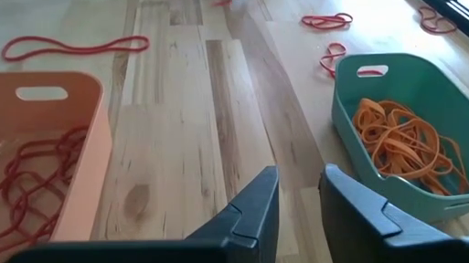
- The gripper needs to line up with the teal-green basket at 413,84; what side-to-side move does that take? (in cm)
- 12.8 cm to the right.
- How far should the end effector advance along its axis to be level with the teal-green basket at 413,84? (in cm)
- About 19.8 cm.
